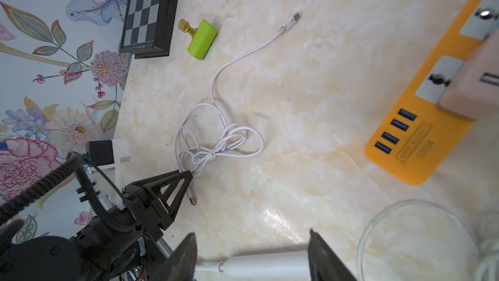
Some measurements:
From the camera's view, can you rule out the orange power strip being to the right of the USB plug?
No.
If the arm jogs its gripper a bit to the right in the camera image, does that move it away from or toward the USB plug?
Away from.
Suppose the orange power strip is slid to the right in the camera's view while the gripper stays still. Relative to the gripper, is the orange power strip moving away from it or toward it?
Away from it.
